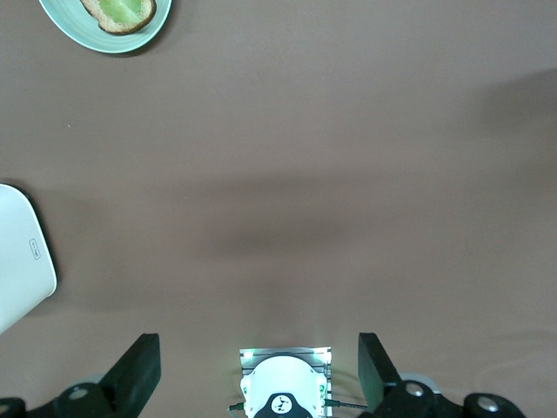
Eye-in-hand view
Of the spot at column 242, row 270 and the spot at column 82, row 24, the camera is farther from the spot at column 242, row 270.
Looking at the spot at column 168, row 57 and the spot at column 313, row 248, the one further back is the spot at column 313, row 248.
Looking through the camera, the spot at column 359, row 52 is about 0.52 meters away.
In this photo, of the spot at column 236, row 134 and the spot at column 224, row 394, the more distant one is the spot at column 224, row 394.
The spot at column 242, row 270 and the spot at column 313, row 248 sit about 0.14 meters from each other.
